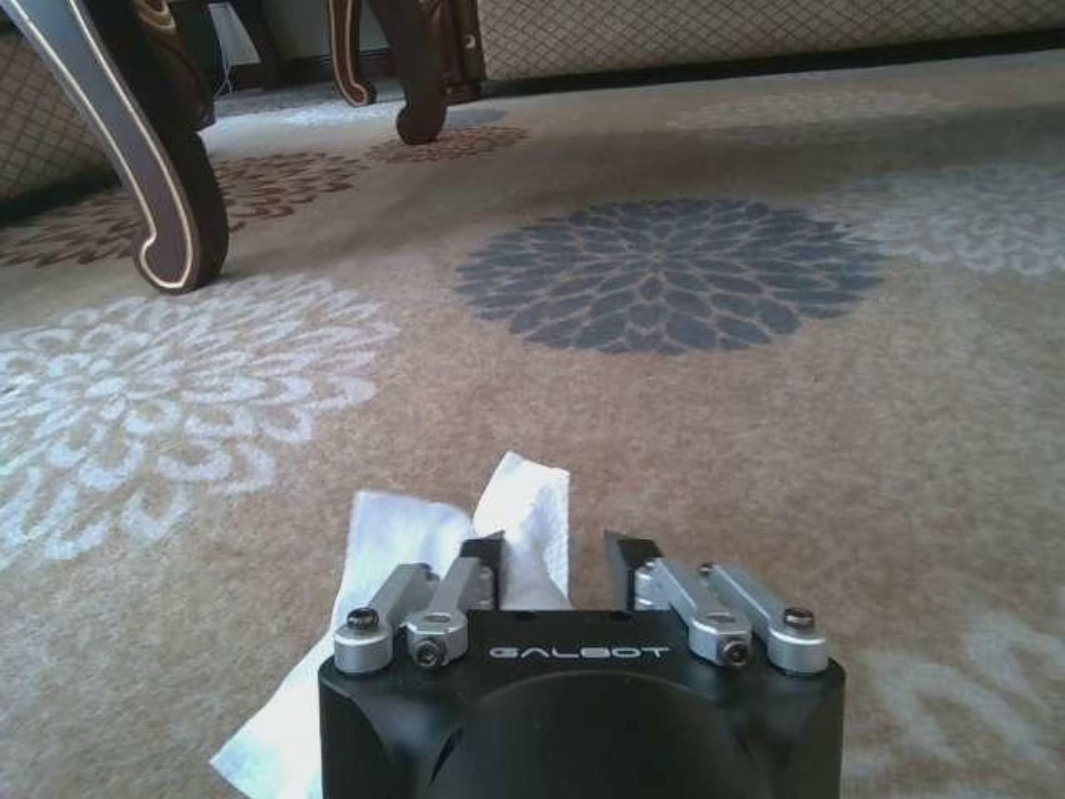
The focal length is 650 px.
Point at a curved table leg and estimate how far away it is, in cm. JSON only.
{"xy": [411, 32], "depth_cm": 115.9}
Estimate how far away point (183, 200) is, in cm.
62.5
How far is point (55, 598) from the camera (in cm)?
31.6
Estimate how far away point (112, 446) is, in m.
0.430
